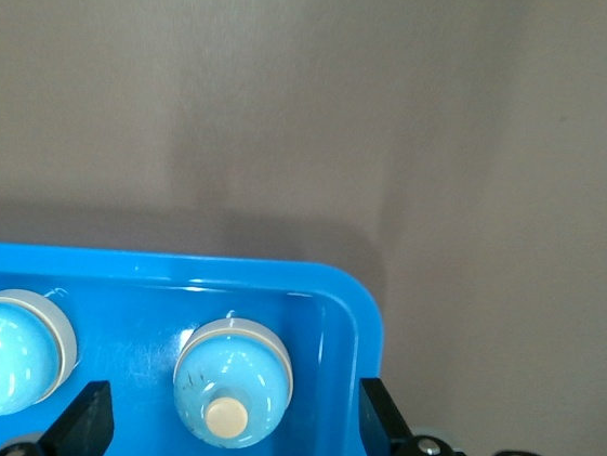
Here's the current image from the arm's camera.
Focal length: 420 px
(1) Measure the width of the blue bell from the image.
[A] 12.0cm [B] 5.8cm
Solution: [B] 5.8cm
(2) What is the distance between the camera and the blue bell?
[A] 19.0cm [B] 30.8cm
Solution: [A] 19.0cm
